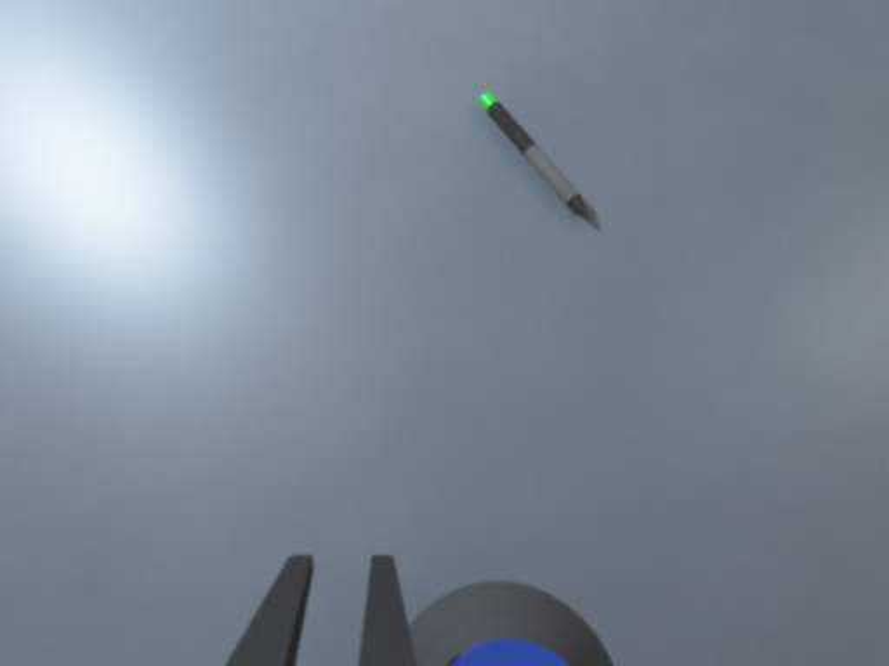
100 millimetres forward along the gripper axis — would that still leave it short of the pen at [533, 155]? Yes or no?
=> yes
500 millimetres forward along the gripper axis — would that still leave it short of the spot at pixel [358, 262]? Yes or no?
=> no
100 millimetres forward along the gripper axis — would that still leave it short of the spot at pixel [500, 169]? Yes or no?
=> yes
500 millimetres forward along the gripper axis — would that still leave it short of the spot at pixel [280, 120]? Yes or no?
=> no
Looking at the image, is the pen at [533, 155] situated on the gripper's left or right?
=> right
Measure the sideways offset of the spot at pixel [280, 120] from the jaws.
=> left: 0.065 metres
